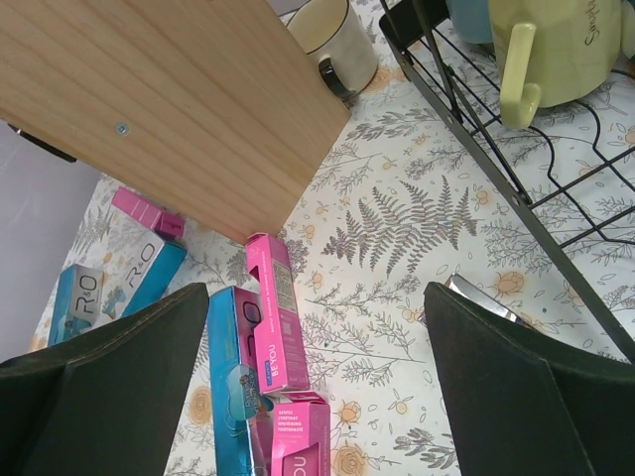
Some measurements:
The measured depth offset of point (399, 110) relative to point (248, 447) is 0.106 m.
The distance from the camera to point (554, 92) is 0.296 m.
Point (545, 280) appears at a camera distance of 0.294 m.
